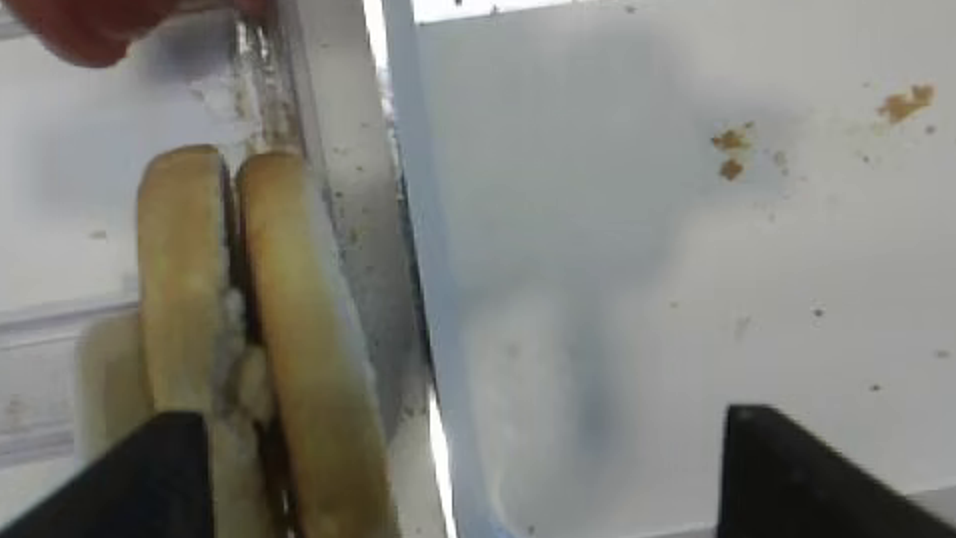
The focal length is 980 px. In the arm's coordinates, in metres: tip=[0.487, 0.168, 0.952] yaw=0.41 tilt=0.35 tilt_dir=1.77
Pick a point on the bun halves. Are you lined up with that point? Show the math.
Bun halves: pixel (323, 399)
Spot straight below the gripper: (424, 354)
Error right in the picture ~ -0.020 m
Error up in the picture ~ 0.004 m
Picture right, in the arm's axes = (cos(yaw), sin(yaw)) = (cos(0.41), sin(0.41)) = (0.917, 0.399)
Picture up, in the arm's axes = (-sin(yaw), cos(yaw)) = (-0.399, 0.917)
Move = error right * picture right + error up * picture up = -0.020 * (0.917, 0.399) + 0.004 * (-0.399, 0.917) = (-0.020, -0.004) m
Target = tip + move = (0.487, 0.168) + (-0.020, -0.004) = (0.467, 0.164) m
Length of the move = sqrt((-0.020)**2 + (-0.004)**2) = 0.02040 m
Lined up (within 0.02 m)? 0.02040 >= 0.02, so no
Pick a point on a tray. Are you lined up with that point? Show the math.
Tray: pixel (619, 279)
Spot straight below the gripper: (424, 354)
Error right in the picture ~ 0.049 m
Error up in the picture ~ 0.017 m
Picture right, in the arm's axes = (cos(yaw), sin(yaw)) = (cos(0.41), sin(0.41)) = (0.917, 0.399)
Picture up, in the arm's axes = (-sin(yaw), cos(yaw)) = (-0.399, 0.917)
Move = error right * picture right + error up * picture up = 0.049 * (0.917, 0.399) + 0.017 * (-0.399, 0.917) = (0.038, 0.035) m
Target = tip + move = (0.487, 0.168) + (0.038, 0.035) = (0.525, 0.203) m
Length of the move = sqrt(0.038**2 + 0.035**2) = 0.052 m
Lined up (within 0.02 m)? 0.052 >= 0.02, so no
